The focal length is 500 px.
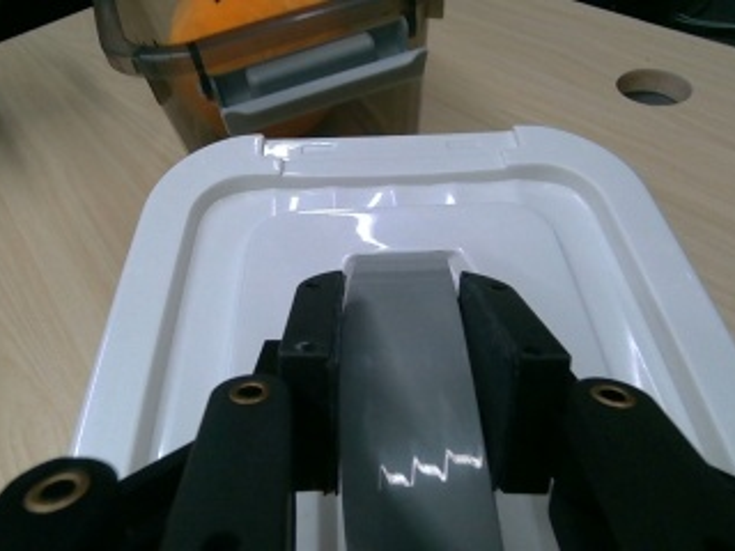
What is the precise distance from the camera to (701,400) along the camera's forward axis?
4.04 inches

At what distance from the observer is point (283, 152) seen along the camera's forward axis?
178 mm

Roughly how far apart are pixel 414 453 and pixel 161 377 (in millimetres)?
67

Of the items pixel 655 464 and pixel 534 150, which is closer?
pixel 655 464

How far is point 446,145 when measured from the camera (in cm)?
18.2

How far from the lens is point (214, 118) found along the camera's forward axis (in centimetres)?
22.2

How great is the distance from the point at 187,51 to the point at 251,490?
188 millimetres

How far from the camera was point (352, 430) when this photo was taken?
7.9cm

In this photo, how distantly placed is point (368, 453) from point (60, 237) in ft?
1.061

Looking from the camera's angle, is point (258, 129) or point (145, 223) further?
point (258, 129)

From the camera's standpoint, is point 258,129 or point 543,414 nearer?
point 543,414

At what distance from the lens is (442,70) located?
0.408m

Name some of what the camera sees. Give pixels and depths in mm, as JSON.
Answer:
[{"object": "lid", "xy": [210, 299], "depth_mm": 138}]

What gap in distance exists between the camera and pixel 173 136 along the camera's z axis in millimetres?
385

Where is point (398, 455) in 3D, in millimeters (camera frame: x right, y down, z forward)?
(5, 28, 76)

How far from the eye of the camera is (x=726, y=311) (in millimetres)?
245

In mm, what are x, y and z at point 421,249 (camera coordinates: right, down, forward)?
(17, -8, 156)

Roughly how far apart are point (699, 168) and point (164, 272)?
0.317m
